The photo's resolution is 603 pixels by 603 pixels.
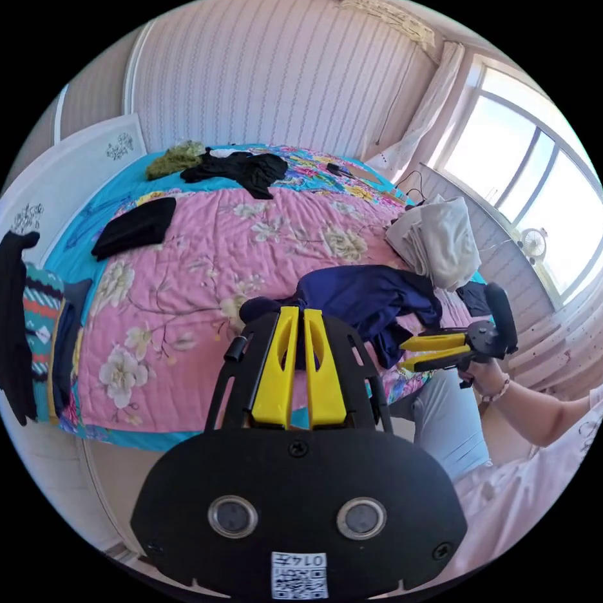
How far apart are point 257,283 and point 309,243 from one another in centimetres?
25.5

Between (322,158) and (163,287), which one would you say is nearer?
(163,287)

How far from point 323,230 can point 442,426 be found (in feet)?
2.453

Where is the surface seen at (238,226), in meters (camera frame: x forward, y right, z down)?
(0.566, -0.213, -0.254)

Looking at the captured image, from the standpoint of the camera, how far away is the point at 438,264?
521 millimetres

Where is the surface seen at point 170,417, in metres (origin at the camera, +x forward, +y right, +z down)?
(0.250, -0.254, 0.220)

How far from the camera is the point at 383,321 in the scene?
0.429 metres

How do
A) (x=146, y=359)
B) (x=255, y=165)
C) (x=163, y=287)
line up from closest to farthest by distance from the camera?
1. (x=146, y=359)
2. (x=163, y=287)
3. (x=255, y=165)

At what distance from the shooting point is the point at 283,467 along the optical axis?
0.129 ft

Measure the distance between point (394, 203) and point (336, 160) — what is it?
0.818 metres

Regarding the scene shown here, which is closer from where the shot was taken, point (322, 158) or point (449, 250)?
point (449, 250)

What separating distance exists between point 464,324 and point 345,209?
73.6cm

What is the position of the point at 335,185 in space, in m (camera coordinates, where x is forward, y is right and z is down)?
(0.992, 0.211, -0.724)

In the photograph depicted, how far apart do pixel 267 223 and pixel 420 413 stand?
81.5cm

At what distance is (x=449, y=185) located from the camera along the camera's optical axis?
4.243ft

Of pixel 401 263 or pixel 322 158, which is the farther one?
pixel 322 158

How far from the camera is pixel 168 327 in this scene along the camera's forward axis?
32.9cm

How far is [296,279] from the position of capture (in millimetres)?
490

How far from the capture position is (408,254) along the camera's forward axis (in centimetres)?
62.4

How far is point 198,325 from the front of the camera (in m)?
0.353

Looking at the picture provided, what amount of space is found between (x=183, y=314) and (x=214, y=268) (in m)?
0.150

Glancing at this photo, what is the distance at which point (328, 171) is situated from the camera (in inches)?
44.99

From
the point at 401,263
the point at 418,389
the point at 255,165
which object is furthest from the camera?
the point at 255,165
